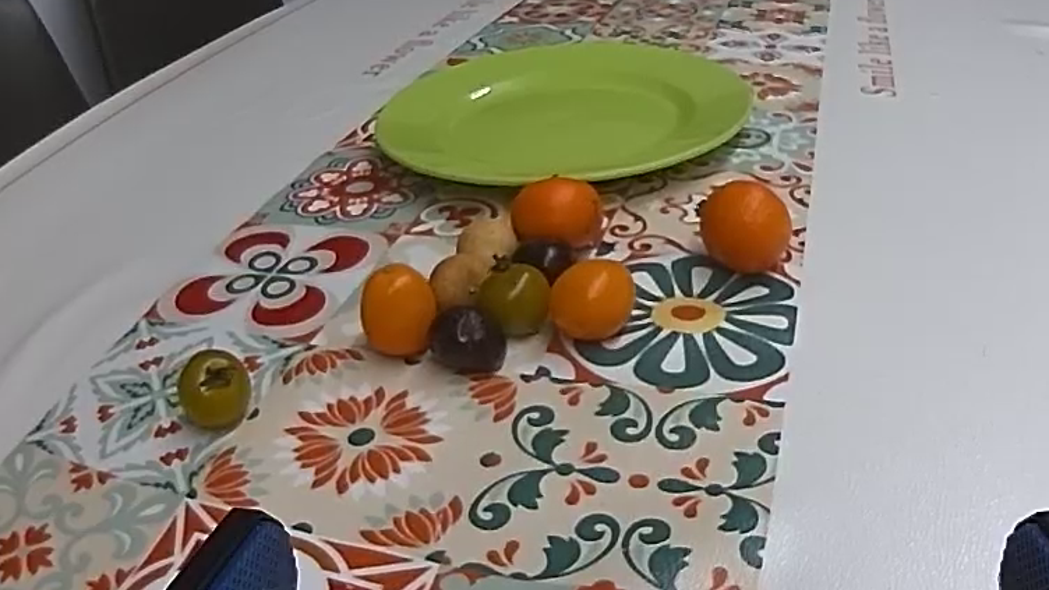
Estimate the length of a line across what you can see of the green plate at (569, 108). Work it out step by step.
Real size: about 22.2 cm
Edge pixels: (376, 123), (750, 100)
Size in pixels = sqrt((750 - 376)^2 + (123 - 100)^2) = 375 px
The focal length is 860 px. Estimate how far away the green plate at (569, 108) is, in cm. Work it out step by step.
Distance from the camera = focal length * real size / size in pixels = 860 * 22.2 / 375 = 50.9 cm
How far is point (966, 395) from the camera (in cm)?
29.8
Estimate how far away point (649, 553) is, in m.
0.24
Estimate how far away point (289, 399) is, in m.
0.30
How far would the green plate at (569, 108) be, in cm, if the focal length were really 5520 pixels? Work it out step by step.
Distance from the camera = focal length * real size / size in pixels = 5520 * 22.2 / 375 = 326.8 cm
